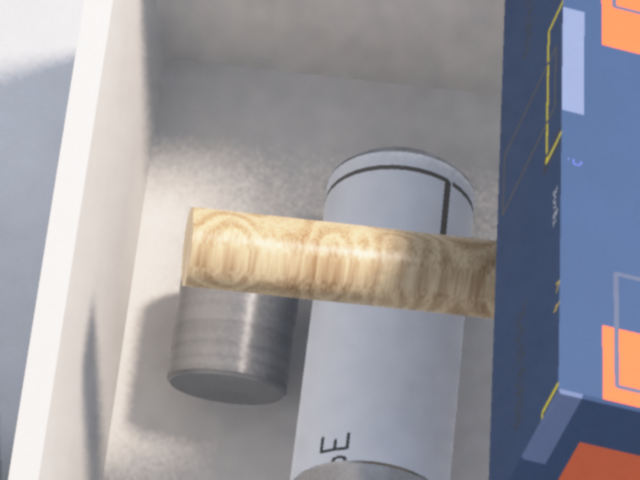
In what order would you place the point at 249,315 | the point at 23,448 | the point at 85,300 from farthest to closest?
1. the point at 249,315
2. the point at 85,300
3. the point at 23,448

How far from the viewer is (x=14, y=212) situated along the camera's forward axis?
3.242ft

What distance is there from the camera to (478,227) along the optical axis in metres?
0.983

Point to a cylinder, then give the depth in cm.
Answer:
(232, 345), 92.5 cm

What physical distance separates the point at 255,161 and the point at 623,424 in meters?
0.331

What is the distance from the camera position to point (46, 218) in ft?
3.240

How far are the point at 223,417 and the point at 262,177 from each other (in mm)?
92

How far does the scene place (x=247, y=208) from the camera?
0.985 meters

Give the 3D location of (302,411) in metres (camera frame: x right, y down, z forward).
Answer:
(-0.006, 0.058, 0.899)

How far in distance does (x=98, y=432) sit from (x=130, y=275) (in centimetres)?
7.0

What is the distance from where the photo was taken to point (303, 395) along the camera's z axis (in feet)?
2.965

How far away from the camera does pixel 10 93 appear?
1.003 meters

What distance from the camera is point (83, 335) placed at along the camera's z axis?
852 mm

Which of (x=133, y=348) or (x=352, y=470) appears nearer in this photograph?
(x=352, y=470)

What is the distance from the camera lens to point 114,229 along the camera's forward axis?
904 mm

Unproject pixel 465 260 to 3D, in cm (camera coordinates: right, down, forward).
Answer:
(4.5, 0.6, 82.6)

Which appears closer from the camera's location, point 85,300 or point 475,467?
point 85,300

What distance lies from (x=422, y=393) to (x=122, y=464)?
12.8 centimetres
